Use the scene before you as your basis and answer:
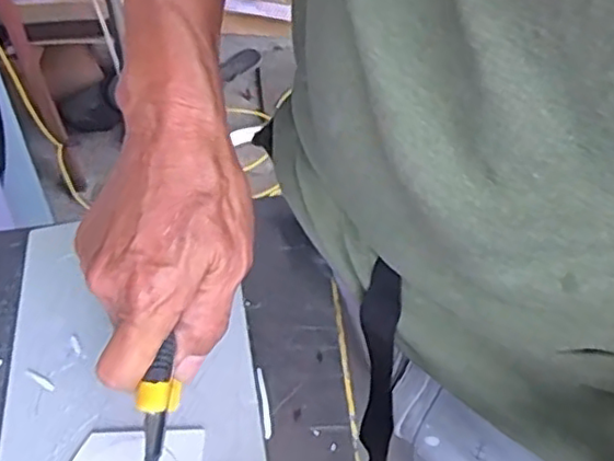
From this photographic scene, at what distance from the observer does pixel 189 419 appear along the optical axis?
364 millimetres

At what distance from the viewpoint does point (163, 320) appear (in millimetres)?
312

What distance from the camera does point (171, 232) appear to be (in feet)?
1.017

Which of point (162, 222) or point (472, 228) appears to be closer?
point (472, 228)

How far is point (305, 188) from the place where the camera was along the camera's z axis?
1.328ft

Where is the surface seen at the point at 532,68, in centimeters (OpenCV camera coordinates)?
(6.6, -4.8, 20.7)

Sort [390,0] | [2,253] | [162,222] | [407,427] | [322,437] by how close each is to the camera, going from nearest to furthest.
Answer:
[390,0] → [162,222] → [322,437] → [407,427] → [2,253]

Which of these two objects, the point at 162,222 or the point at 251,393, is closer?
the point at 162,222

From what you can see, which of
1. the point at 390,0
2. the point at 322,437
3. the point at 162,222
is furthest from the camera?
the point at 322,437

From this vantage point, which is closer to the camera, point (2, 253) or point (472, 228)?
point (472, 228)

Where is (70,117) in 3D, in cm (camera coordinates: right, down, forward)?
(-61.0, -29.1, 179.2)

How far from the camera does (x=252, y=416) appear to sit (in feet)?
1.206

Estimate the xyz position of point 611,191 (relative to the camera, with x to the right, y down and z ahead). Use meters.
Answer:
(0.097, -0.013, 0.225)

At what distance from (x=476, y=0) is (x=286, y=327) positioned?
0.802ft

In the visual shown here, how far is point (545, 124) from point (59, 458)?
28.6 centimetres

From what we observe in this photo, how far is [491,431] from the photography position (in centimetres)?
39.3

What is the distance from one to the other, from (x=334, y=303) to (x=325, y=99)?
0.511 feet

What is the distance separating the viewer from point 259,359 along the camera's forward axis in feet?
1.279

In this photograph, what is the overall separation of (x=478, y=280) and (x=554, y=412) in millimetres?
118

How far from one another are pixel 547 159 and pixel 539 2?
56 mm

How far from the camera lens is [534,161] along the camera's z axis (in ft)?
0.748

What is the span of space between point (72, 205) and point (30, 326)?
131.0 cm

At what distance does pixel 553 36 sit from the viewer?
193 mm
